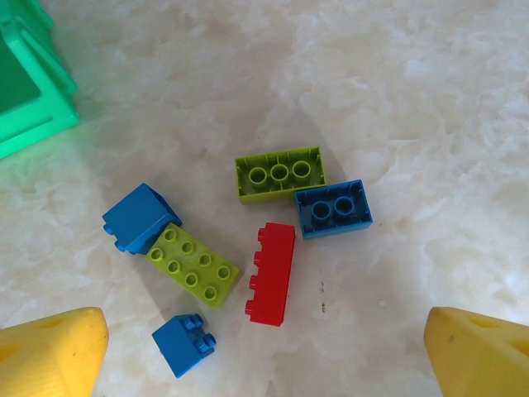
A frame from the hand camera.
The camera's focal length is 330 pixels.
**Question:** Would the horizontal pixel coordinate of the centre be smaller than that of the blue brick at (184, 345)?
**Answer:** No

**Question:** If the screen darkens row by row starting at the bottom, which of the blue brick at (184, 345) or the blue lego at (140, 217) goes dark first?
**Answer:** The blue brick

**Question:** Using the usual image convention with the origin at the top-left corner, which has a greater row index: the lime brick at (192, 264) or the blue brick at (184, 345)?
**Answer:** The blue brick

